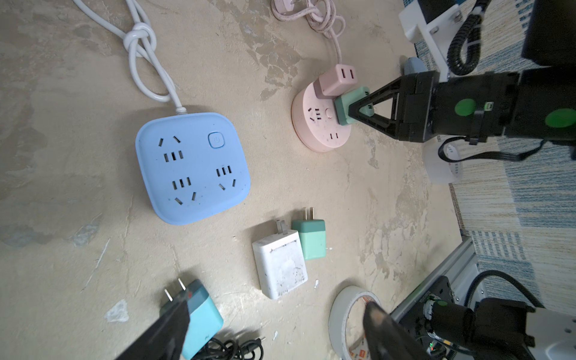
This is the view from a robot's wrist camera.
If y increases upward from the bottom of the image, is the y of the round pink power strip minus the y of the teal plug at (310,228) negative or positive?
positive
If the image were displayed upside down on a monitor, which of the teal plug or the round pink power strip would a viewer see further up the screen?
the teal plug
